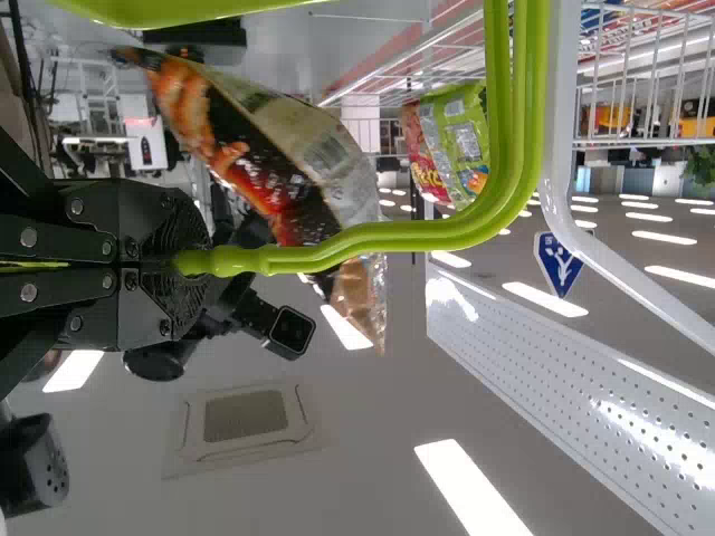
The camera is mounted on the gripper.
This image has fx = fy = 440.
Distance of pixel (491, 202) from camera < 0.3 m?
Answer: Yes
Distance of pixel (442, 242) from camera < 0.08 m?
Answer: No
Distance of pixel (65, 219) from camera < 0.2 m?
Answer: Yes
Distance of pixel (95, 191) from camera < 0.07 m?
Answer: No
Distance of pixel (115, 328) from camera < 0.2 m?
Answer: Yes
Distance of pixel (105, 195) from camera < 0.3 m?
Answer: Yes
